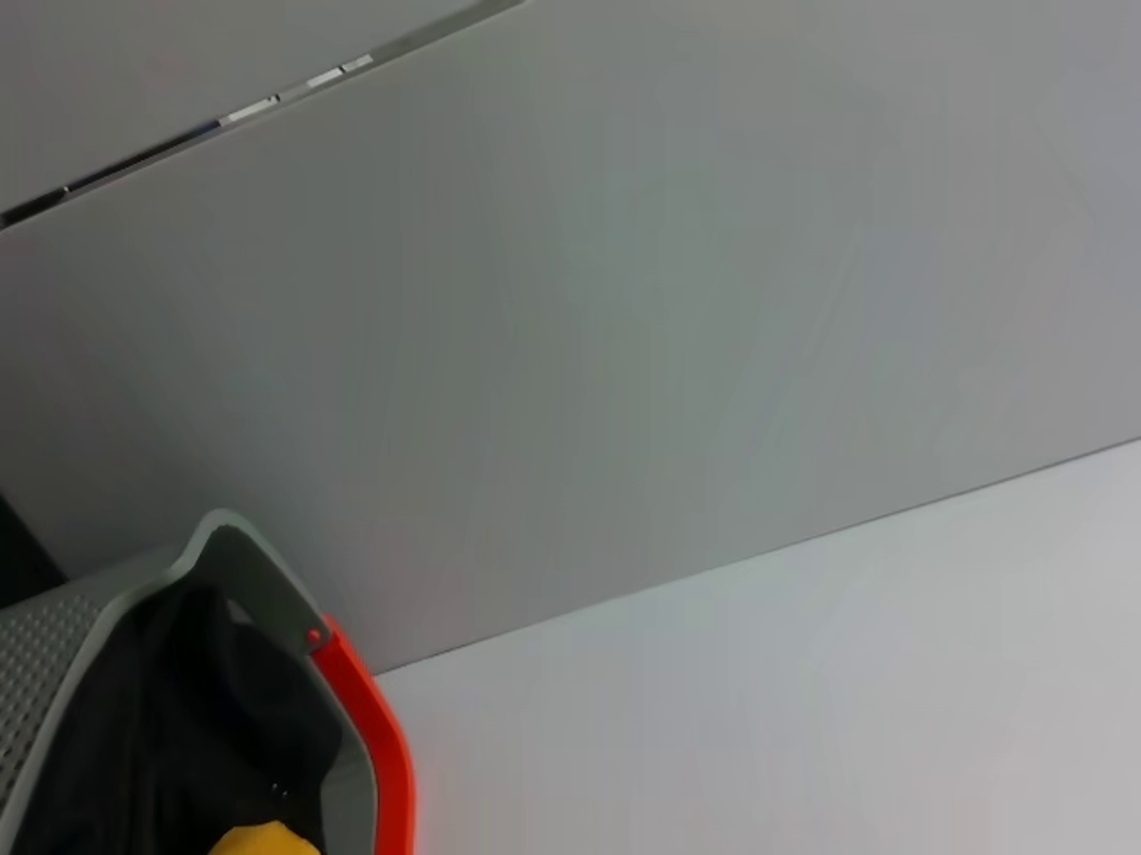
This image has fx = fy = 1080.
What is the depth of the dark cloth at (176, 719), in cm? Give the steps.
Real size ~ 13.1 cm
Opposite edges: (63, 719), (336, 719)
Size in pixels = 336 - 63 = 273 px
Depth = focal length * real size / size in pixels = 1080 * 13.1 / 273 = 51.8 cm
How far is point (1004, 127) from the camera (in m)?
0.594
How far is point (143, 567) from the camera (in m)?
0.565
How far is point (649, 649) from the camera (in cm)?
71.8
